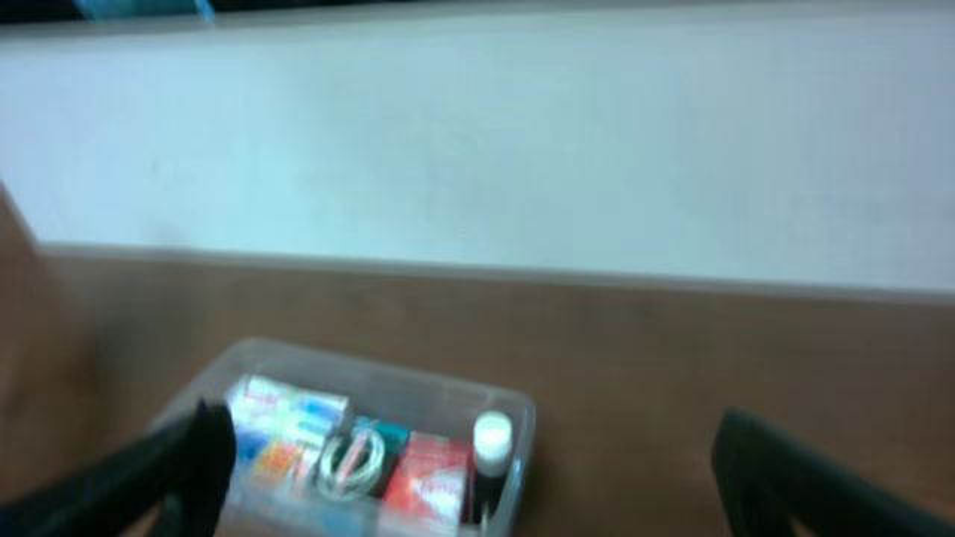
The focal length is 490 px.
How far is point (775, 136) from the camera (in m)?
0.58
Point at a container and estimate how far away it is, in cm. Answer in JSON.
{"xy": [429, 402], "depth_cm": 46.3}
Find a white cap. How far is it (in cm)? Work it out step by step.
Position in the image: (493, 425)
Edges: (492, 412), (492, 476)
Span in the image = 476 - 412 = 64 px
True span ≈ 4.7 cm
Distance = focal length * true span / span in the image = 490 * 4.7 / 64 = 36.0 cm
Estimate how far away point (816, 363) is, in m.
0.56
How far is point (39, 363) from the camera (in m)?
0.64
